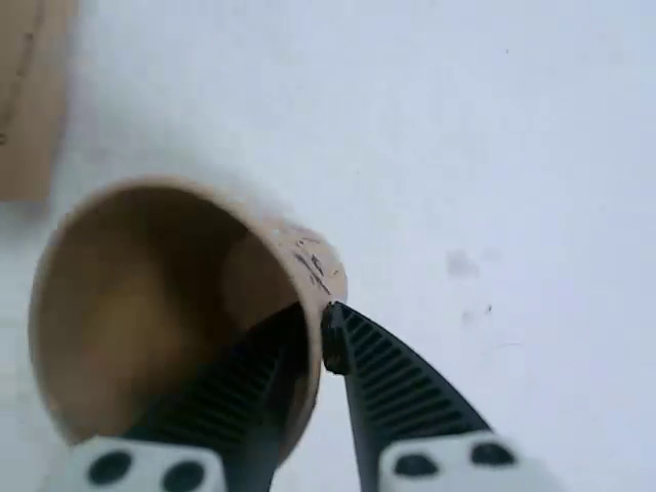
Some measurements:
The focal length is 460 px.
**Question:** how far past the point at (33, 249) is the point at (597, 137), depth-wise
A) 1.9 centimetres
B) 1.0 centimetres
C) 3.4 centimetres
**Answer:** C) 3.4 centimetres

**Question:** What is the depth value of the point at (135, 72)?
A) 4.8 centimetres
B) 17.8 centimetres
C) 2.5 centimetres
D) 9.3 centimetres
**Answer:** B) 17.8 centimetres

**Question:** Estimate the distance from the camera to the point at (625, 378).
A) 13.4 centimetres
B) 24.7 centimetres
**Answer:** B) 24.7 centimetres

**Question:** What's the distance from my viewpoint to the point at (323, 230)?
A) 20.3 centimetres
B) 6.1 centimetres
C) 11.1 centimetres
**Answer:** A) 20.3 centimetres

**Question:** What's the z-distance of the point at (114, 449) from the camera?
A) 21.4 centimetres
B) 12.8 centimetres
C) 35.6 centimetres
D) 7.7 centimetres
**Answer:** D) 7.7 centimetres

